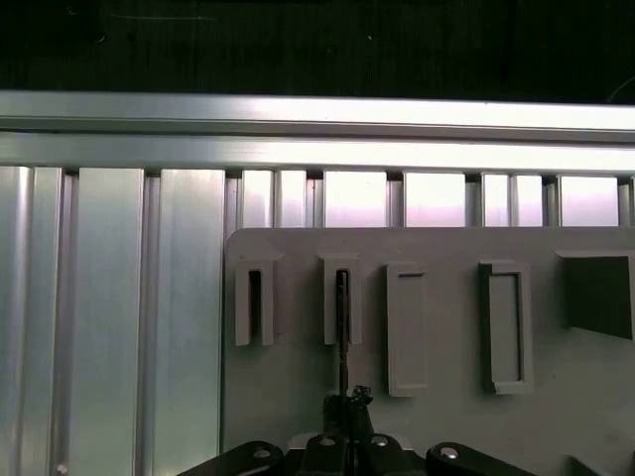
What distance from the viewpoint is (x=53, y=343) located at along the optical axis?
0.184m

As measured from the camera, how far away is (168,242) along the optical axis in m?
0.188

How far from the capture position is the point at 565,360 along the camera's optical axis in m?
0.187

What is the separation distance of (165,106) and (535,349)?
213mm

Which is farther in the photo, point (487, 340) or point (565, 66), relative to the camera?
point (565, 66)

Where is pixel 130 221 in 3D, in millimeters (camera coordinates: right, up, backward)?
(-89, 10, -188)

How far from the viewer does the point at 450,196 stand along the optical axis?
0.638 ft

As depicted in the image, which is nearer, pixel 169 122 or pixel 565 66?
pixel 169 122

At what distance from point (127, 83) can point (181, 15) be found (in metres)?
0.221

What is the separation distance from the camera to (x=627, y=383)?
0.187 m

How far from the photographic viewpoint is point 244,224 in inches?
7.47

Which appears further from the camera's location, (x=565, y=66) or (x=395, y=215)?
(x=565, y=66)

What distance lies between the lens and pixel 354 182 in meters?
0.193

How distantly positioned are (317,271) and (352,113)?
0.260 ft

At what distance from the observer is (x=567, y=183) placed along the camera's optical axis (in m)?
0.197

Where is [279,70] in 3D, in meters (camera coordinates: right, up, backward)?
(-0.094, 0.440, -0.999)

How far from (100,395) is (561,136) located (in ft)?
0.854

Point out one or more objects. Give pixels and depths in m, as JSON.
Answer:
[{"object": "ram", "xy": [342, 332], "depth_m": 0.168}]
